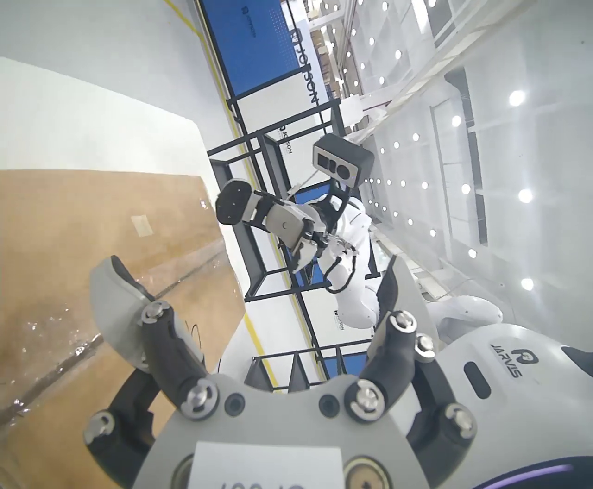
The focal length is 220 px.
distance camera point (321, 318) 3.43 metres
2.2 metres: is point (495, 47) farther than that from the camera? True or false? true
Please report how much more distance separates the camera from point (103, 83) than from point (143, 264). 0.87 metres
Compared with point (507, 159), is point (486, 205) closer to the camera? True or false? false
Tell me how far into the scene point (497, 384) sits, measured from the camera. 0.30 metres
